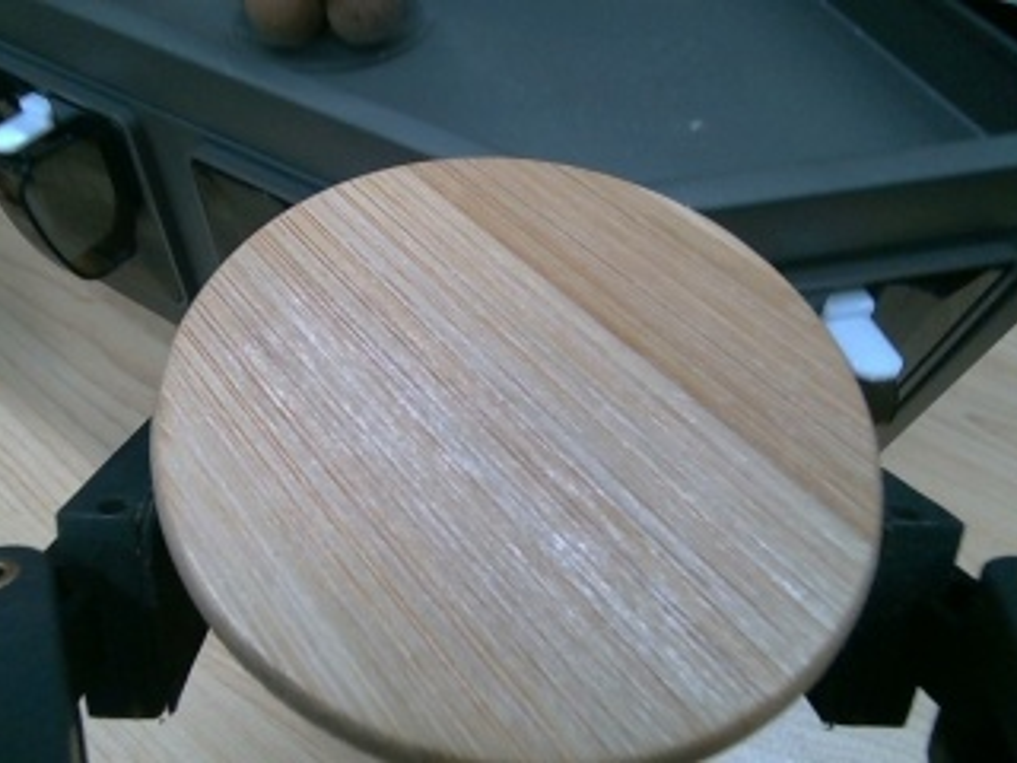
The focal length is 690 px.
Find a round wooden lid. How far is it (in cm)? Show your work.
Pixel: (516, 456)
Edge pixels: (154, 460), (878, 460)
Size in the image = 878 − 154 = 724 px
Physical size ≈ 7.2 cm
Depth = focal length × physical size ÷ size in the image = 690 × 7.2 ÷ 724 = 6.9 cm
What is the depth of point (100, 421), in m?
0.263
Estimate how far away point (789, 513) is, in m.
0.065
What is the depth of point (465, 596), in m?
0.061
